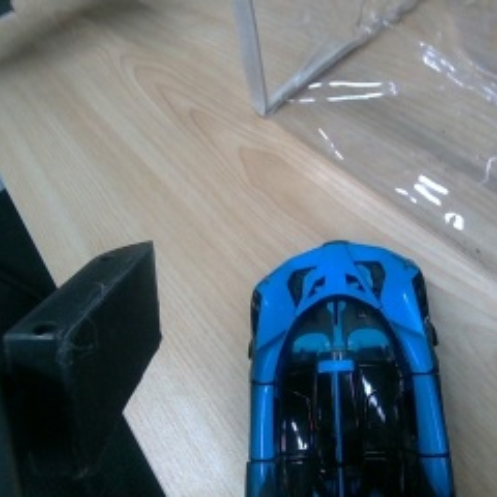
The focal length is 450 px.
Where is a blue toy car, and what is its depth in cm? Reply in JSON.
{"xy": [346, 408], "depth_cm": 13.3}
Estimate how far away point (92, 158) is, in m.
0.296
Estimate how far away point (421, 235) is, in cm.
20.3
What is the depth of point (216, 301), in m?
0.209
